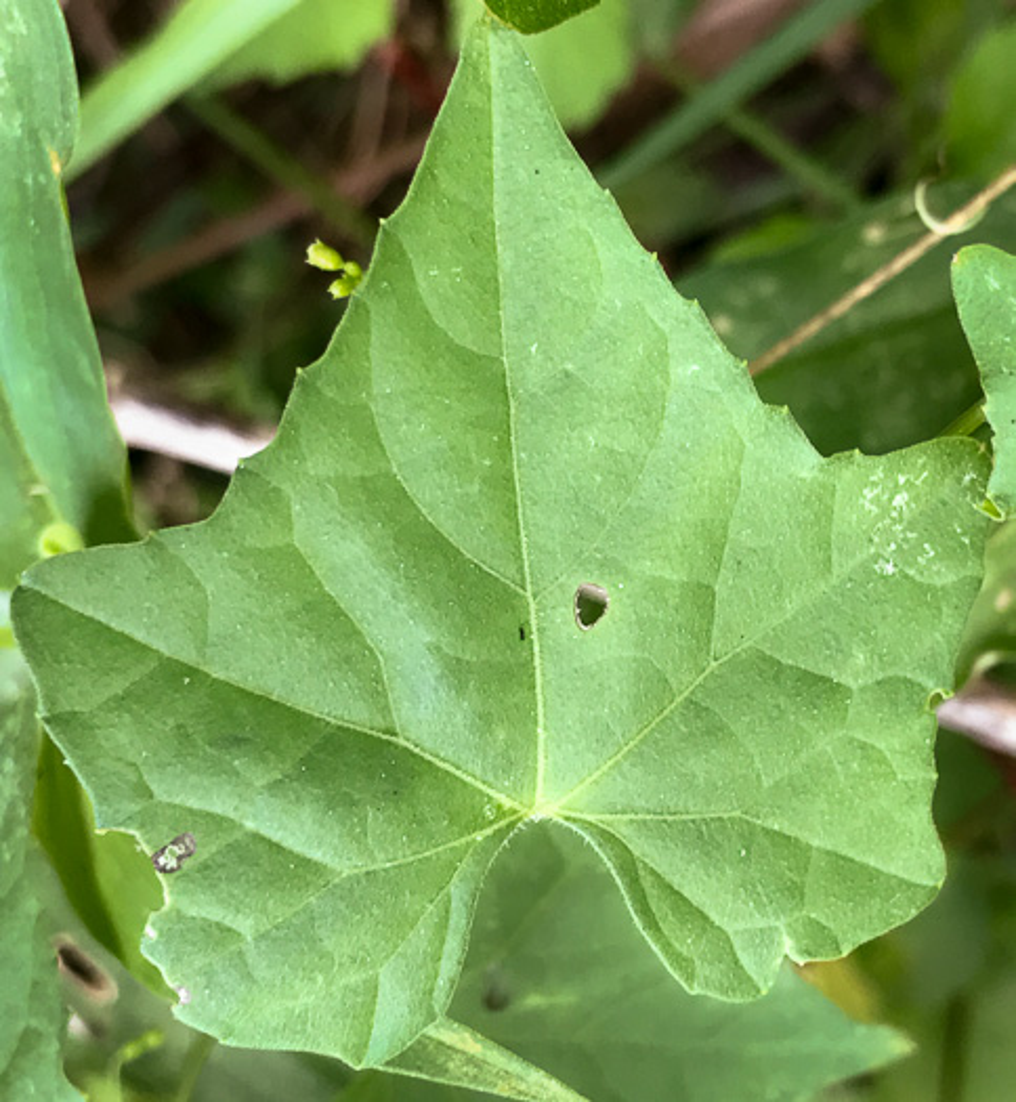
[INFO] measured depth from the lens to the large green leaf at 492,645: 12.1 cm
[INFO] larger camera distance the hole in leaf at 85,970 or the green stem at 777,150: the green stem
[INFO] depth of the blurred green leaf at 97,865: 13.4 cm
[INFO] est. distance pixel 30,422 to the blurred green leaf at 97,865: 3.5 cm
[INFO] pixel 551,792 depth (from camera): 12.3 cm
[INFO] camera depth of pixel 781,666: 12.0 cm
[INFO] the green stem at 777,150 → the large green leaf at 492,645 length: 9.6 cm
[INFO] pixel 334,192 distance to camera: 21.3 cm
